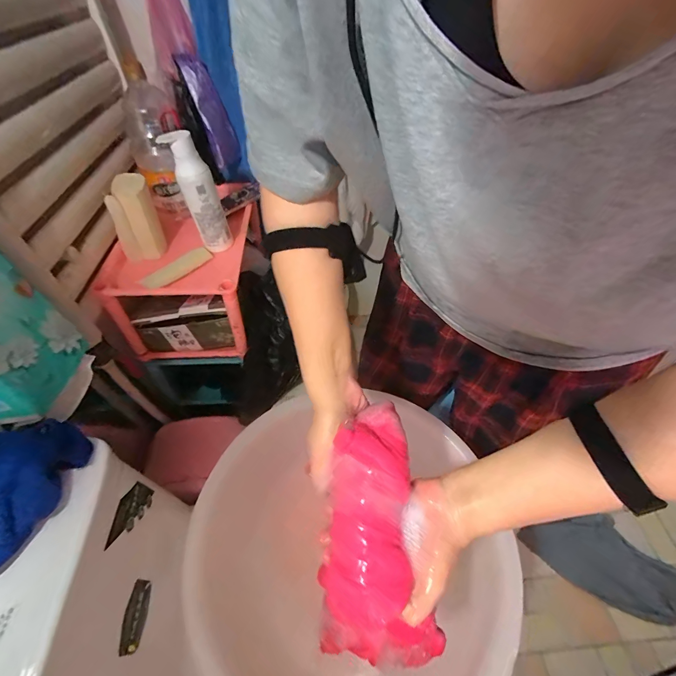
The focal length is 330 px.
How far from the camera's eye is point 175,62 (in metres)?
0.76

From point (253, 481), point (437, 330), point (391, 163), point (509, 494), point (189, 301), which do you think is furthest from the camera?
point (189, 301)

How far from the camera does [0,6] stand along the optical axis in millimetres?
494

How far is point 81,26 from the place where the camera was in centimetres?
65.9

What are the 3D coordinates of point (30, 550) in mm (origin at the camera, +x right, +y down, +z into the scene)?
(-332, 230, 357)

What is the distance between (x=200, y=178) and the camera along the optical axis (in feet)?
2.03

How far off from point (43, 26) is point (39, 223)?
1.176 ft

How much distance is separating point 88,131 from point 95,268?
10.77 inches

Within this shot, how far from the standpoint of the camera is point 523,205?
182 mm

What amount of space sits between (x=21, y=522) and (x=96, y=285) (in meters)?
0.42

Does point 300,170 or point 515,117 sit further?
point 300,170

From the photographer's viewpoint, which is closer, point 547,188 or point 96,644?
point 547,188

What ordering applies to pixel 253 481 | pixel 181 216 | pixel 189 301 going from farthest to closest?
pixel 181 216 > pixel 189 301 > pixel 253 481

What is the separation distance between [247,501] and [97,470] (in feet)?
0.78

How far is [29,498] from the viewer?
0.36 meters

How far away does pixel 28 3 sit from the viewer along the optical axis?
54.8 centimetres

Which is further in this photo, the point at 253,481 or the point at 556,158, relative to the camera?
the point at 253,481

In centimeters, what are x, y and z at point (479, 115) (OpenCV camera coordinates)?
(7.0, -11.0, 16.4)

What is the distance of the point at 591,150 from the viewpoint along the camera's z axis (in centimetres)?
14.9

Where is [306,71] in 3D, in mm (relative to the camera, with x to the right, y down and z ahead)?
(-21, -171, 213)

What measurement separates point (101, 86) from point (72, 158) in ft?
0.72

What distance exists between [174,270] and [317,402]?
52.0 centimetres

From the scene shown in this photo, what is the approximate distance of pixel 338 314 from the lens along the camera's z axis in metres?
0.36
